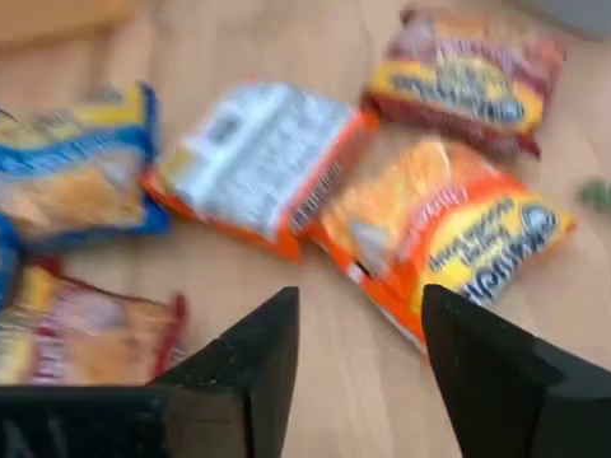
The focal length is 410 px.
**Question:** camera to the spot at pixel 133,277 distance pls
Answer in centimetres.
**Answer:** approximately 26.1 cm

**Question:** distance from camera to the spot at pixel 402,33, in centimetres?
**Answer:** approximately 32.6 cm

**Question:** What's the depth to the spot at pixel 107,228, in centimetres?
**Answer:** approximately 25.0 cm

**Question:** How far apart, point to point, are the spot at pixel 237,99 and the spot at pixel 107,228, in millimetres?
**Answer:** approximately 125 mm

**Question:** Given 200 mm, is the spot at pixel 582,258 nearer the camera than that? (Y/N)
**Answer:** N

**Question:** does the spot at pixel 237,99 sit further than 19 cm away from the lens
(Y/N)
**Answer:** Y

